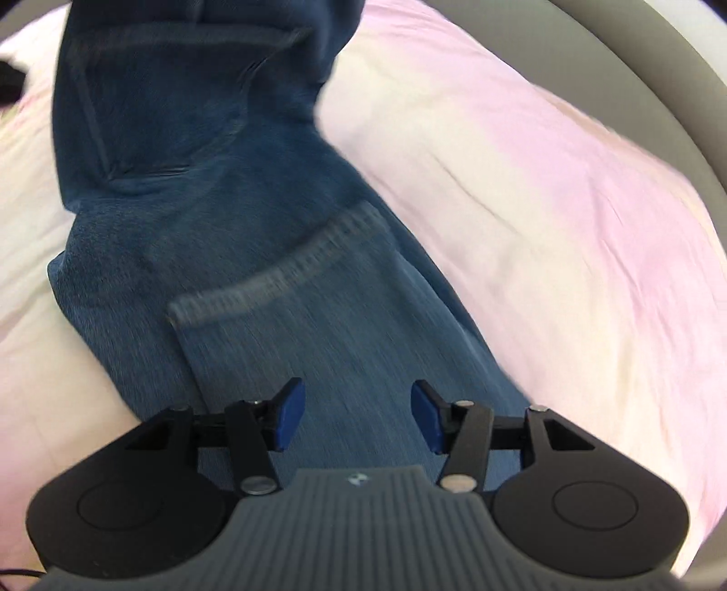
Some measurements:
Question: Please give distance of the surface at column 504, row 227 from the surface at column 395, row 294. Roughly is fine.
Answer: approximately 17 centimeters

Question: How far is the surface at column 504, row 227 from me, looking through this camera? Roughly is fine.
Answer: approximately 32 centimeters

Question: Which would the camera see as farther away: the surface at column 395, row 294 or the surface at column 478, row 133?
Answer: the surface at column 478, row 133

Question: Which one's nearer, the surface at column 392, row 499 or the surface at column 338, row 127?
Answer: the surface at column 392, row 499

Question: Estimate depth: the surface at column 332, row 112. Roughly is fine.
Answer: approximately 31 centimeters

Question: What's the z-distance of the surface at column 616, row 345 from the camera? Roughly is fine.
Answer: approximately 31 centimeters

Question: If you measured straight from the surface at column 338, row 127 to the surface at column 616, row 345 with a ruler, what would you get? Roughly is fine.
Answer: approximately 39 centimeters

